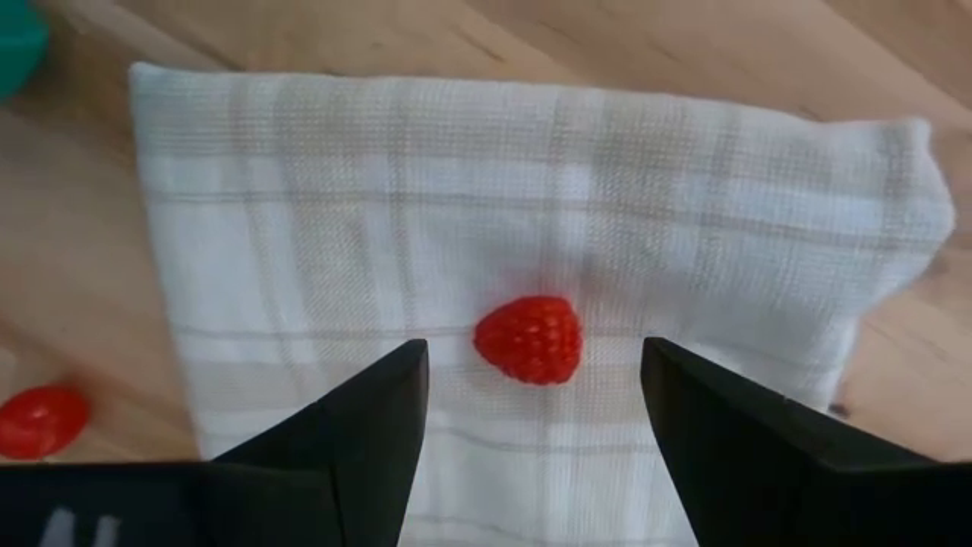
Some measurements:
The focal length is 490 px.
Where is the bright red raspberry left-right relative to the gripper fingers, and how far (millimeters)? Leave out the unit. Count right as positive.
-2
How far does the arm still need to advance before the fingertips are even with the bright red raspberry (millimeters)? Leave out the unit.
15
